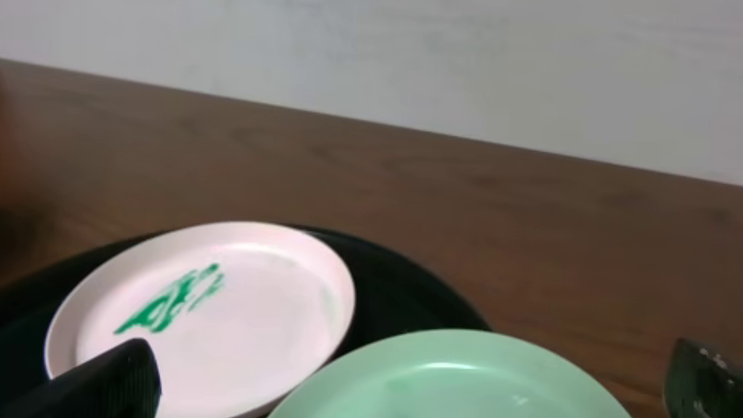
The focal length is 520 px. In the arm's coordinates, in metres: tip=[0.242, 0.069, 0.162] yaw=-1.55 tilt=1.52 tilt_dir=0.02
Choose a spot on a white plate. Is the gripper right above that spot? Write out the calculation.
White plate: at (201, 315)
Where the gripper would land: below the image
Offset right in the image ≈ -0.141 m
Offset up in the image ≈ 0.206 m
Image right, in the arm's axes = (cos(yaw), sin(yaw)) = (cos(-1.55), sin(-1.55)) = (0.021, -1.000)
Image up, in the arm's axes = (-sin(yaw), cos(yaw)) = (1.000, 0.021)
Move = offset right × image right + offset up × image up = -0.141 × (0.021, -1.000) + 0.206 × (1.000, 0.021) = (0.203, 0.145) m
Goal = tip + move = (0.242, 0.069) + (0.203, 0.145) = (0.445, 0.214) m
Length of the move = √(0.203² + 0.145²) = 0.249 m
Lined up (within 0.02 m)? 0.249 ≥ 0.02, so no
